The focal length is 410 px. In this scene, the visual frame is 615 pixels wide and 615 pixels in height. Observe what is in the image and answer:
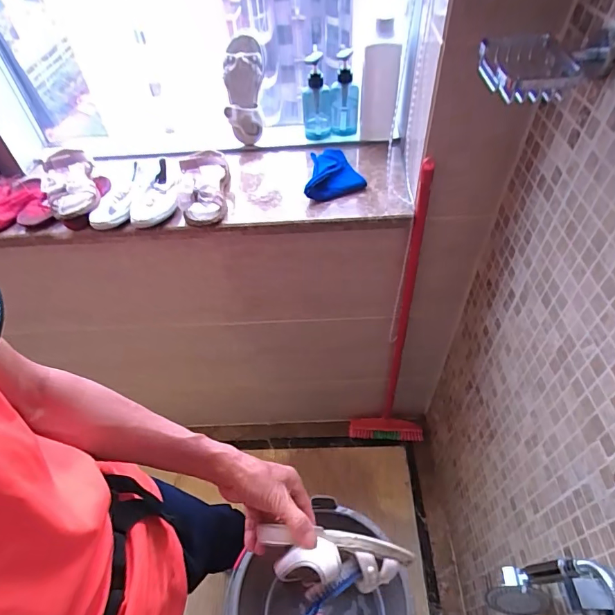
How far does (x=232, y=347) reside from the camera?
112.8 centimetres

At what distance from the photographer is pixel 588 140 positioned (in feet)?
1.628

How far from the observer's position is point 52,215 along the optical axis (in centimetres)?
75.0

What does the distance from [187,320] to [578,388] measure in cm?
80.7

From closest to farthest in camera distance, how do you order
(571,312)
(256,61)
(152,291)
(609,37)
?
(609,37), (571,312), (256,61), (152,291)

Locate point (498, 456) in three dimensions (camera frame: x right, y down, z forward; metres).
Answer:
(0.384, 0.299, 0.810)

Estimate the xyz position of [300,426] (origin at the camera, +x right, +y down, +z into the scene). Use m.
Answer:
(-0.027, 0.432, 1.473)

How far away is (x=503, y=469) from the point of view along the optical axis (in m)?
0.779

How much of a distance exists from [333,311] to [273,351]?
0.749ft

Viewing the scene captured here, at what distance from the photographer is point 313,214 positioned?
79.4 centimetres

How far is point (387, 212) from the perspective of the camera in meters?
0.774

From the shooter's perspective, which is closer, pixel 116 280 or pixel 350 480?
pixel 116 280

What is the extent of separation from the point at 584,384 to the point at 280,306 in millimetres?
641

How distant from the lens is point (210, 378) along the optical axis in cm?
128.5

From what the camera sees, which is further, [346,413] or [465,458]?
[346,413]

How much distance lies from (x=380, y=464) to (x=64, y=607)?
3.803 ft

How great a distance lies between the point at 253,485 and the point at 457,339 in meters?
0.714

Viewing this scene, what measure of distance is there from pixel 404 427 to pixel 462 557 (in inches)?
16.24

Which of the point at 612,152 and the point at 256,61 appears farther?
the point at 256,61

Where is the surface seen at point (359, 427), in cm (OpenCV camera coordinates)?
(17.7, 41.4, 139.4)

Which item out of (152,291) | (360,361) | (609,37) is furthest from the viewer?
(360,361)

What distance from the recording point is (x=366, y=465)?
132.9 centimetres

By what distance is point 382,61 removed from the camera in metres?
0.760
